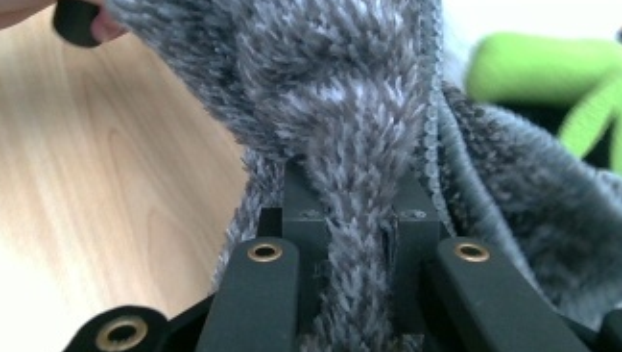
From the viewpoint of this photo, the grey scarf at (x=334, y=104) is 8.0 cm away.
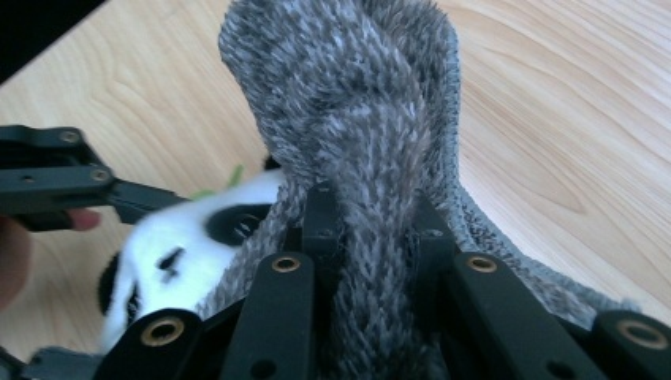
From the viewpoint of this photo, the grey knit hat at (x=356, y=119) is 8.6 cm away.
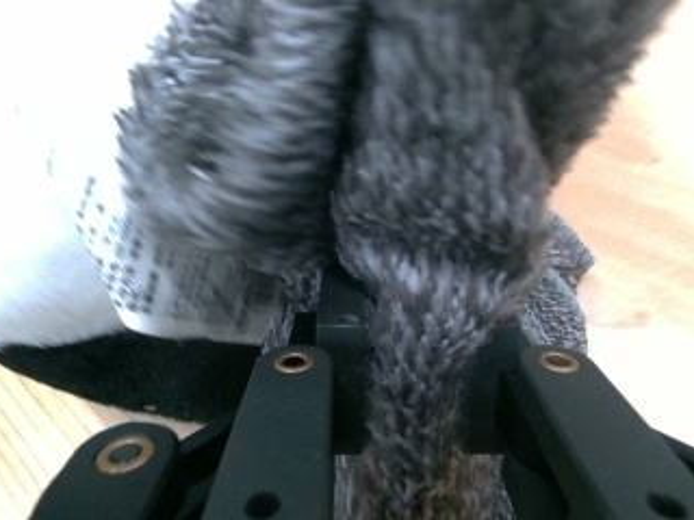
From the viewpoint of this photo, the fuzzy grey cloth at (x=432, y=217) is 6.9 cm away.
